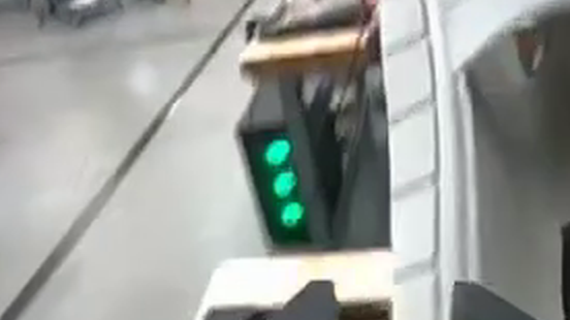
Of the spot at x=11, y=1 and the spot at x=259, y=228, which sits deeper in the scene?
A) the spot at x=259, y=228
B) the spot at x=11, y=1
B) the spot at x=11, y=1
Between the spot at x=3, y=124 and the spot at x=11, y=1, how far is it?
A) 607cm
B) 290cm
B) 290cm
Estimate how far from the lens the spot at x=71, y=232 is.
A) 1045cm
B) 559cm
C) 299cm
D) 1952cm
C) 299cm
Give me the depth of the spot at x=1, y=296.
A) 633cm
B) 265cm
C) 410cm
B) 265cm
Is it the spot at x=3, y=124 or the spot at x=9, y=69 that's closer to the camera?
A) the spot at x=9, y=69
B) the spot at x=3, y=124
B) the spot at x=3, y=124
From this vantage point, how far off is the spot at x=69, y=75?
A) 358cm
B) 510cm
B) 510cm
